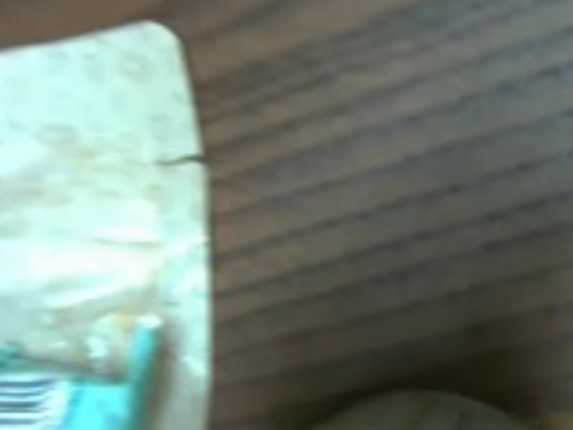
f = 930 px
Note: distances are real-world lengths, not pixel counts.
A straight line from point 446,232 to point 66,314 would be 3.0 inches long.
The scene depth at point 52,383 is 6.7 inches.
distance from point 280,69 to point 52,383 is roughly 2.9 inches
The estimated depth of point 66,314 from the camera is 7.5 inches.
Along the camera's viewing axis, point 98,303 is 7.5 inches out.
Point 571,95 sits 6.9 inches from the camera.
